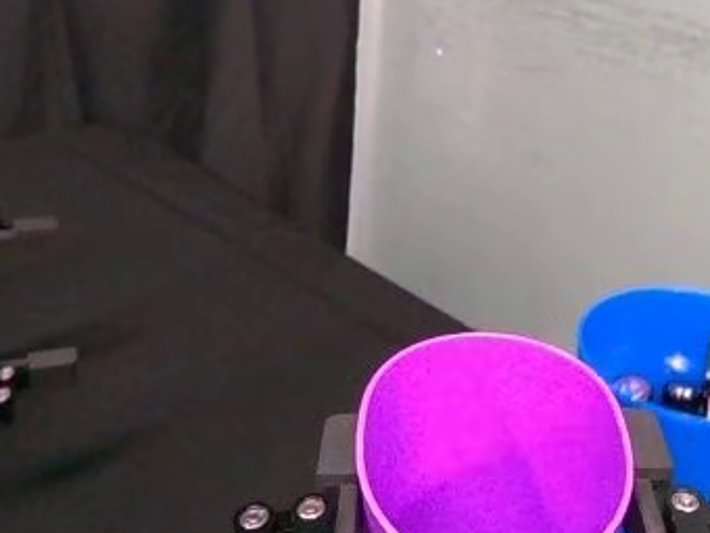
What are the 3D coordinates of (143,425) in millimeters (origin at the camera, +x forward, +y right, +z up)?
(466, -113, -84)

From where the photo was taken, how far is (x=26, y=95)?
80.1 cm

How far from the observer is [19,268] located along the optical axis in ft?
1.977

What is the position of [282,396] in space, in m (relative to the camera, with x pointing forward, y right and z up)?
(0.491, -0.040, -0.074)

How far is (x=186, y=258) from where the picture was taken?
624 millimetres

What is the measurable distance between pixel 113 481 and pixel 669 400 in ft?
0.942

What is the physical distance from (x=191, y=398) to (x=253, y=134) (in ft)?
1.657

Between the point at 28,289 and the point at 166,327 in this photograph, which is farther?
the point at 28,289

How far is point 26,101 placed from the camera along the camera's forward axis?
803mm

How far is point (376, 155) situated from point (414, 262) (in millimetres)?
142

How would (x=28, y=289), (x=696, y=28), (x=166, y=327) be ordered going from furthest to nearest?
(x=696, y=28), (x=28, y=289), (x=166, y=327)

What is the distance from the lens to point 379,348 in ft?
1.748

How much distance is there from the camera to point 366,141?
1.026 meters

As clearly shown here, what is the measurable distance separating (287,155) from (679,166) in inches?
17.69

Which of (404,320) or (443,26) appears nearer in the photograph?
(404,320)

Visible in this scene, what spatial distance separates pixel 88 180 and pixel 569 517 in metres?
0.643

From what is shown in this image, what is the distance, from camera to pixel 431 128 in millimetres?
935

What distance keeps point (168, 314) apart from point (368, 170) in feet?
1.728

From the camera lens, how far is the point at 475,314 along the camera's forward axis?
987 millimetres

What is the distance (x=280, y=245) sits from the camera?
0.643m

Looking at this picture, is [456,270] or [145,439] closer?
[145,439]

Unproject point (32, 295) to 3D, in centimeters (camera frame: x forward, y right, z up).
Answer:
(57.4, -21.4, -1.8)

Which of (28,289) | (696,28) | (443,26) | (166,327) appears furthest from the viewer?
(443,26)
